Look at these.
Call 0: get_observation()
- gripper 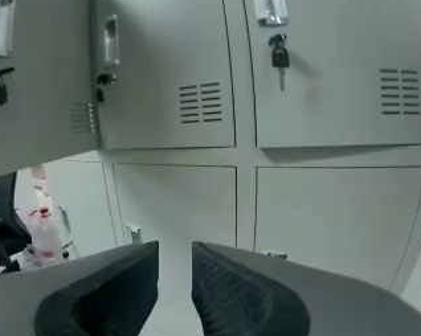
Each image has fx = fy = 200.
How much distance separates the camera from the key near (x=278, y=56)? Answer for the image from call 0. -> Roughly 210 millimetres.
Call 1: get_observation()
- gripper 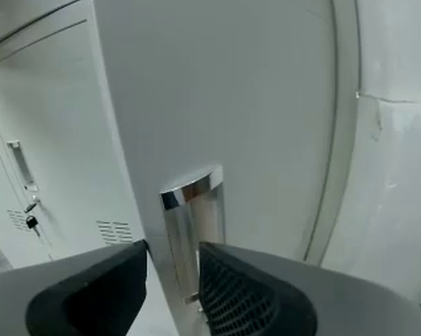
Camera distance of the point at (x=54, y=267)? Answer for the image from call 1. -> 58 millimetres, roughly.
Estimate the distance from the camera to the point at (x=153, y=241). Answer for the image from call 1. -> Depth: 107 millimetres.
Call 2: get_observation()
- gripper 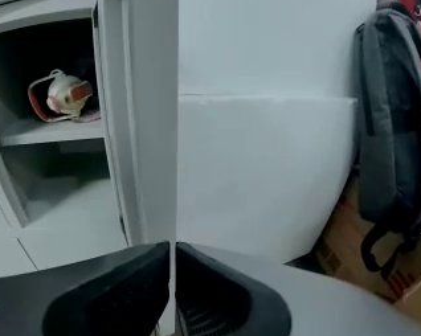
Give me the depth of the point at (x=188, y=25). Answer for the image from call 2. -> Roughly 243 millimetres.
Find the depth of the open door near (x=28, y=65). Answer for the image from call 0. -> It's about 201 millimetres away.
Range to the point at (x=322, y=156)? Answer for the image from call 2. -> The camera is 415 millimetres from the point at (x=322, y=156).
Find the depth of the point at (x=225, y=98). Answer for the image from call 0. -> That's 292 millimetres.
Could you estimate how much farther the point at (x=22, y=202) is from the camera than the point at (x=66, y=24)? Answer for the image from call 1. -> Close to 145 millimetres.
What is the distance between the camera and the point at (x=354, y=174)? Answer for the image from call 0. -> I'd estimate 264 millimetres.
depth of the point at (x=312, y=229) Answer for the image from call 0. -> Roughly 301 millimetres.
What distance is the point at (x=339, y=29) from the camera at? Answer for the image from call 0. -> Depth: 215 millimetres.
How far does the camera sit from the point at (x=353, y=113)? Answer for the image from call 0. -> Around 239 millimetres.
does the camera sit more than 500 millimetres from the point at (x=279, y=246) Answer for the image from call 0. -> No.
